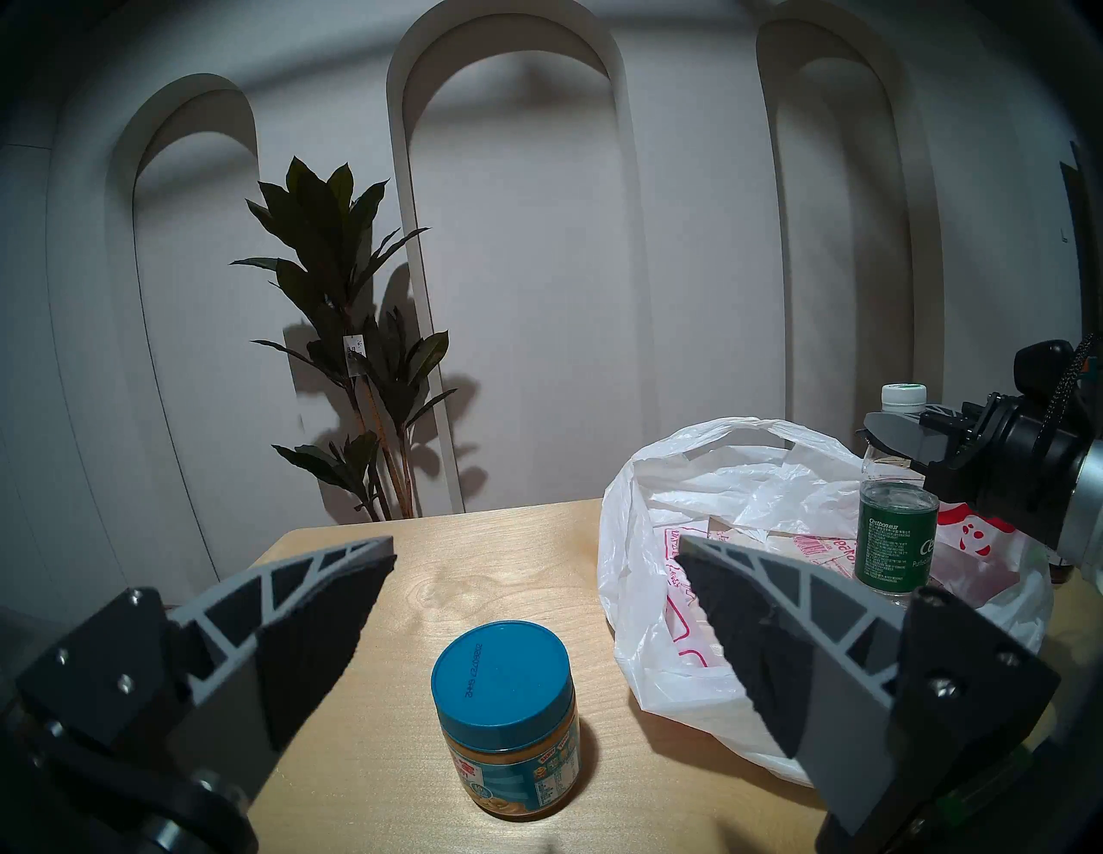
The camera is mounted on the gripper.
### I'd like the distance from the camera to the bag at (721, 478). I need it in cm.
Roughly 47.8 cm from the viewpoint.

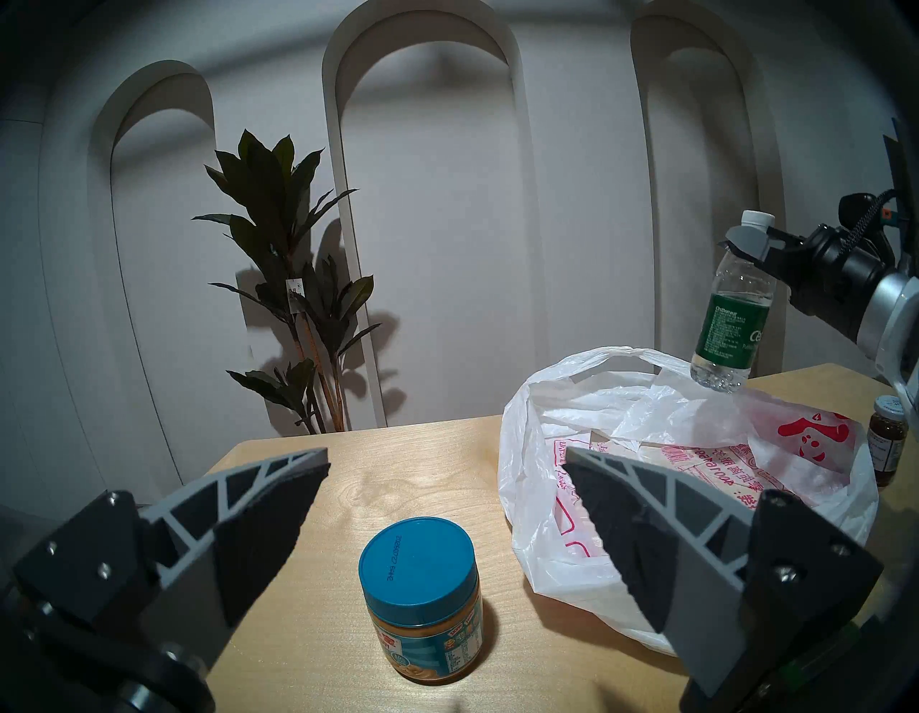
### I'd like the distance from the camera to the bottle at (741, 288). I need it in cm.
Roughly 29.1 cm from the viewpoint.

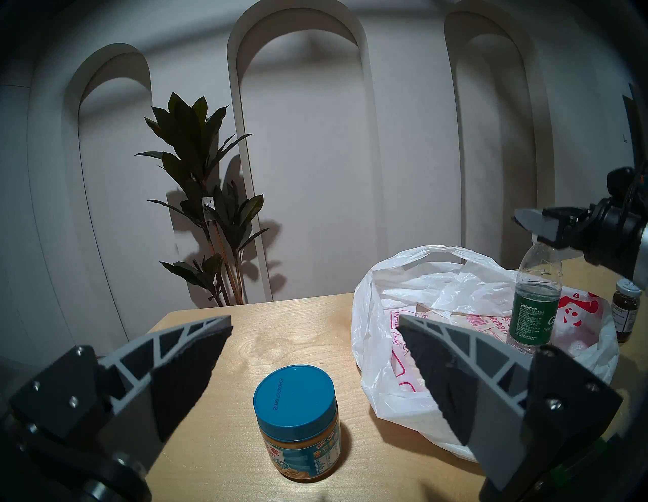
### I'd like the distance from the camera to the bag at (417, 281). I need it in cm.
Roughly 47.7 cm from the viewpoint.

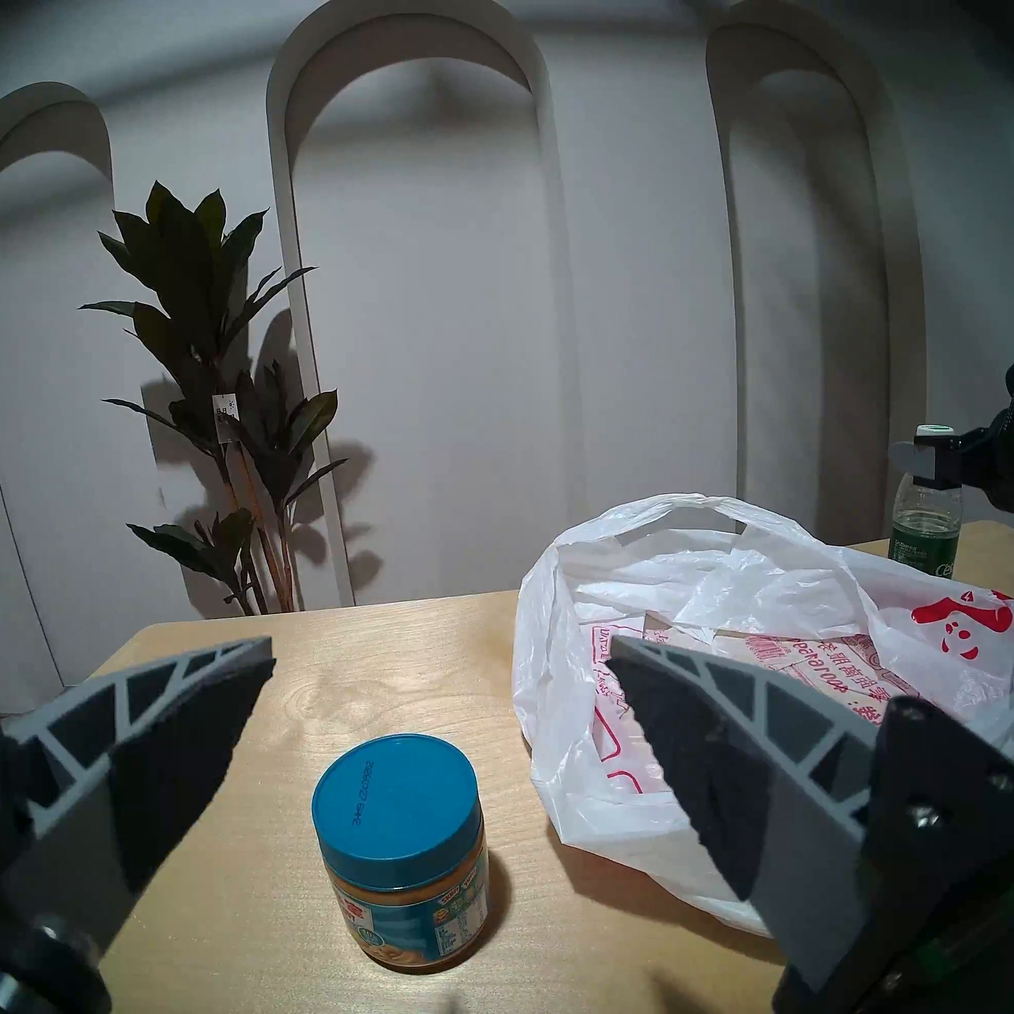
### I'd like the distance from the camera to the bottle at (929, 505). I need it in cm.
Roughly 35.6 cm from the viewpoint.

